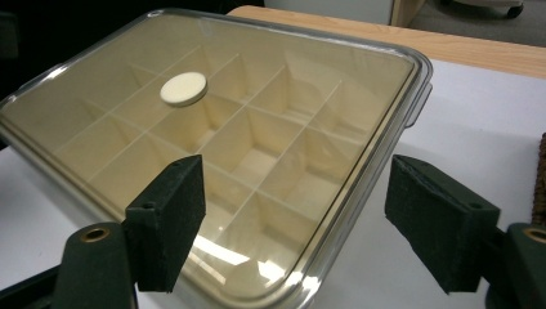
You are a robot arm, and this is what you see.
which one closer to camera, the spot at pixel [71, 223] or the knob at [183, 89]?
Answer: The knob at [183, 89]
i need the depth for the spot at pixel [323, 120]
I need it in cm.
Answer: 23.4 cm
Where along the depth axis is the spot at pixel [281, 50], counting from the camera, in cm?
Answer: 25.7 cm
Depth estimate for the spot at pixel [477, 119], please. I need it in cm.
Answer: 25.1 cm
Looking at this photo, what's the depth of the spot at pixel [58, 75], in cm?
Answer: 26.0 cm
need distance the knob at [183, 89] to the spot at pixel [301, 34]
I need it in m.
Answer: 0.110 m
